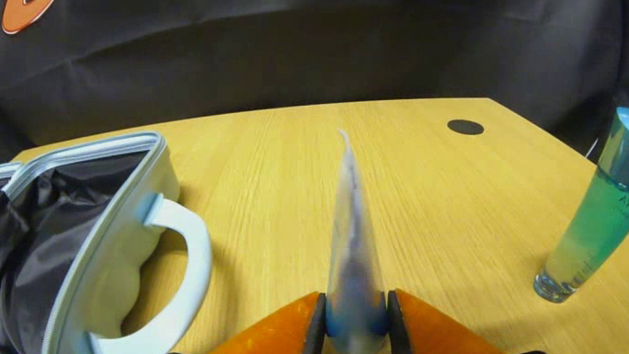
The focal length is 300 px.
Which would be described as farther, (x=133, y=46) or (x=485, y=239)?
(x=133, y=46)

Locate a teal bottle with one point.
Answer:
(605, 214)

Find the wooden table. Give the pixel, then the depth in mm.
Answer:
(438, 205), 227 mm

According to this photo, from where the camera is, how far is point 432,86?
482 mm

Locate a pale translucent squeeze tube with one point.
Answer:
(351, 241)

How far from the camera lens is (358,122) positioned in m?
0.402

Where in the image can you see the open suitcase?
[81, 250]

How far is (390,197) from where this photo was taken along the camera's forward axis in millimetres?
244

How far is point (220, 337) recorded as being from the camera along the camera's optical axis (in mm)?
145

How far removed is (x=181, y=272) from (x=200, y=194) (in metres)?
0.105

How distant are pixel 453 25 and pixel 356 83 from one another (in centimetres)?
21.3

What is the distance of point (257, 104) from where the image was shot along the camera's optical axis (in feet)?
1.594

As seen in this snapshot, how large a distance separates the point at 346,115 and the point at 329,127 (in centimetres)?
5.6

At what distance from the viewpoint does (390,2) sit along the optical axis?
38.1cm

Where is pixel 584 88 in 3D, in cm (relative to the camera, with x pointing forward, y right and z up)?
(35.7, 50.3, 19.5)

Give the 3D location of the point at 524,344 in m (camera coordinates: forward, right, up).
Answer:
(0.108, 0.112, -0.110)

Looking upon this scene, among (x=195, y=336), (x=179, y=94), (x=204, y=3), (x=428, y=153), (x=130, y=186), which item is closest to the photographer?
(x=195, y=336)

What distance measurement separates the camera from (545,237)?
0.566 ft

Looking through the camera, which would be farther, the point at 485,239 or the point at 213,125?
the point at 213,125

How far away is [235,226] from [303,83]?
32.7 cm

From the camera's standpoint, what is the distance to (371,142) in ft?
1.120
